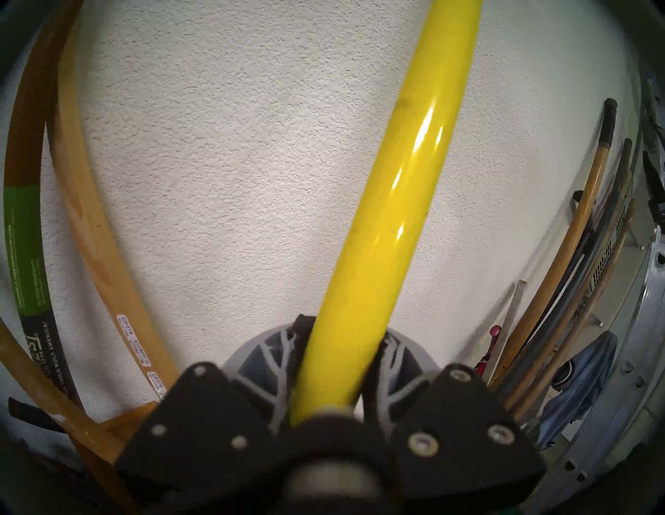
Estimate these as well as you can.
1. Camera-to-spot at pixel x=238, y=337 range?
12in
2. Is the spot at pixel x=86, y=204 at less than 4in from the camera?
No
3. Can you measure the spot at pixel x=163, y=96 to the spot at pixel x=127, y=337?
8in
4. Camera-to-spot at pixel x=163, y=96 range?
7in
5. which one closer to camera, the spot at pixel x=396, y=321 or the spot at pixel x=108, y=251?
The spot at pixel x=108, y=251
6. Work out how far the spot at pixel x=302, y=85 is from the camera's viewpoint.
9in
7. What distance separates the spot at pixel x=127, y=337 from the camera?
7in
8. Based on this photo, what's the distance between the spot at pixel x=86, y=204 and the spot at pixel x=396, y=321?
16in
